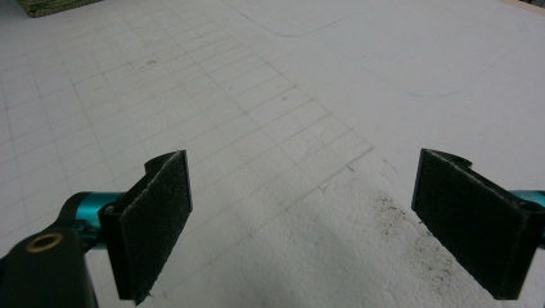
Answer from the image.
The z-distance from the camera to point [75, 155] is 184 millimeters.
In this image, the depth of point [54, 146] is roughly 191 millimeters.
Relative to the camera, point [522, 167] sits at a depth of 167 millimeters.
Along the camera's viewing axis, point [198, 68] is 240 millimeters out.
